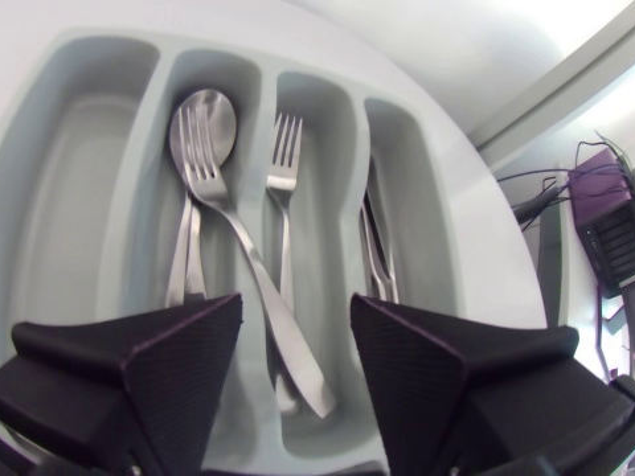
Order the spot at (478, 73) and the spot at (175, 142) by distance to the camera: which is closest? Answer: The spot at (175, 142).
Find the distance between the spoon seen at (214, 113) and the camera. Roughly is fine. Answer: 17 cm.
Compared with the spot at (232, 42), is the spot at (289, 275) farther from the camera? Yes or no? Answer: No.
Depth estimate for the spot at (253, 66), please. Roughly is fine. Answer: 16 cm.
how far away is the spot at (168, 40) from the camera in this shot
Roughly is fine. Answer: 14 cm.
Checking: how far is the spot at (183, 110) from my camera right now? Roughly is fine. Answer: 16 cm.
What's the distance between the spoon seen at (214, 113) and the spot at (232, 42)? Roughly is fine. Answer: 13 cm.
